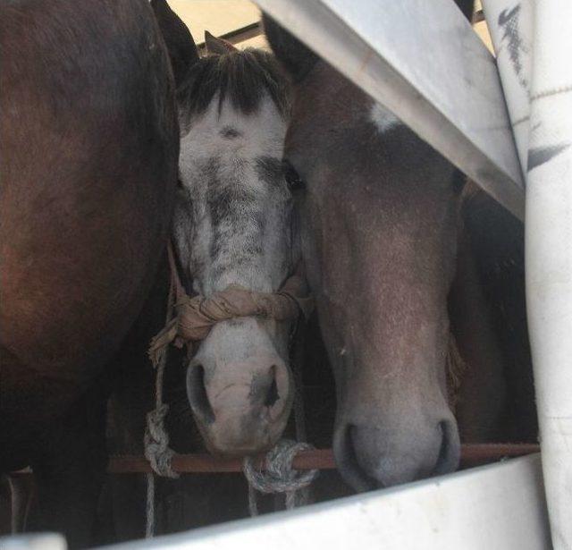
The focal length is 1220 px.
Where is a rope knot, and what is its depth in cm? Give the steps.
Pixel: (278, 474)
Endpoints: (248, 495), (313, 448)
Size in pixels = √((313 - 248)² + (495 - 448)²) = 80 px
True size ≈ 11.8 cm
Distance from the camera = focal length · true size / size in pixels = 1220 · 11.8 / 80 = 179.9 cm
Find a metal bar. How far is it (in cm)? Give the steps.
Pixel: (308, 458)
Endpoints: (108, 469), (537, 451)
Size in pixels = √((537 - 108)² + (469 - 451)²) = 429 px
True size ≈ 63.4 cm
Distance from the camera = focal length · true size / size in pixels = 1220 · 63.4 / 429 = 180.3 cm
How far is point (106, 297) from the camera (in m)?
1.753
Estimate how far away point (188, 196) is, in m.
2.112
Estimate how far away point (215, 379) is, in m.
1.821
